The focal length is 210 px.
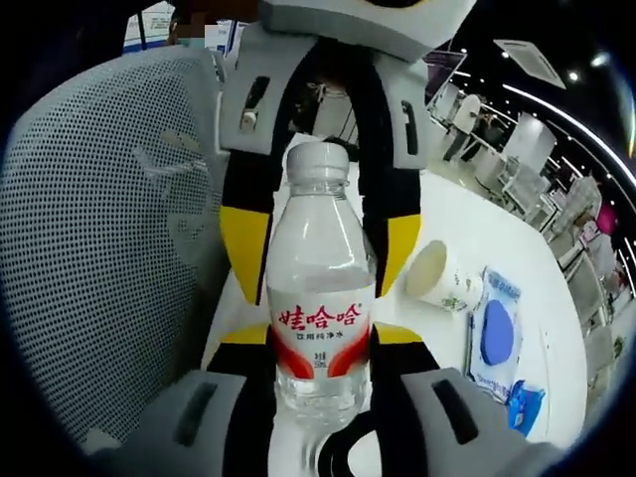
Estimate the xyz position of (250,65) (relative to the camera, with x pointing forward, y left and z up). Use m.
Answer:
(0.062, 0.029, 0.070)

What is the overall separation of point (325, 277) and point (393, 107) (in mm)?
82

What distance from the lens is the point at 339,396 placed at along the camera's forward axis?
0.089 meters

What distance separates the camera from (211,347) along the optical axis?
14.1 centimetres

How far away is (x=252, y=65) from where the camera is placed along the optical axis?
62 mm

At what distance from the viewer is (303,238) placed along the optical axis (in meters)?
0.087

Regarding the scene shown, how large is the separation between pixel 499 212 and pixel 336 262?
29.34 inches

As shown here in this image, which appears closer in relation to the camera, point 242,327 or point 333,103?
point 242,327

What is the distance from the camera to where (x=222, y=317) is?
0.162m

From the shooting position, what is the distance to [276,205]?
0.276 meters

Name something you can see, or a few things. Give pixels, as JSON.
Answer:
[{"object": "water bottle", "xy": [321, 297]}]

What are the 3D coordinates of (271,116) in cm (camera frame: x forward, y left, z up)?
(7.1, 2.0, 4.6)

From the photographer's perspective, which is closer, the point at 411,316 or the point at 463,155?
the point at 411,316

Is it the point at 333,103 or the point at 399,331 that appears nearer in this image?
the point at 399,331

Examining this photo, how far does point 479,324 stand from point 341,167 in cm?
27.5

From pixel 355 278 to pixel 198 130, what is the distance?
7.48 inches

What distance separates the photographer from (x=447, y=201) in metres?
0.429

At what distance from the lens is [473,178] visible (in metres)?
3.243
